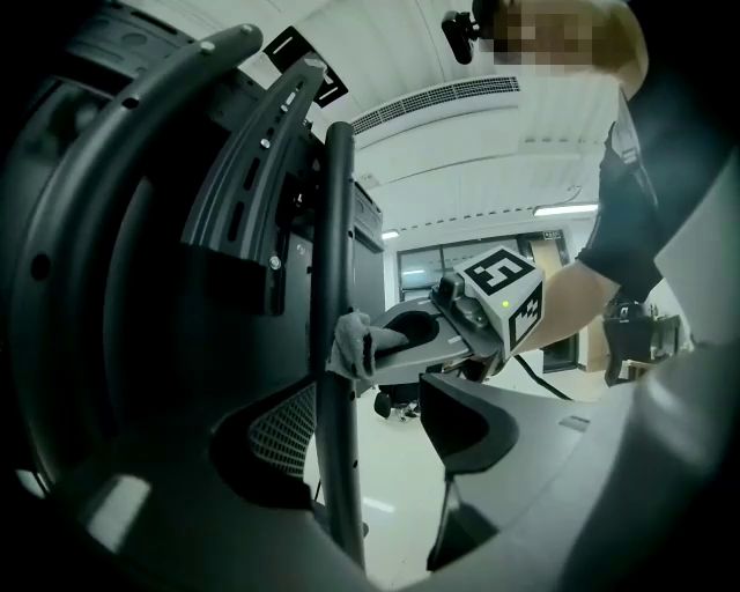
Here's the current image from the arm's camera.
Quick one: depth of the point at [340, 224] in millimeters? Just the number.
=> 193
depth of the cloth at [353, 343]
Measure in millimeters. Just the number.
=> 129
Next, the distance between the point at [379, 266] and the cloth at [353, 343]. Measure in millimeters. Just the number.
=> 335
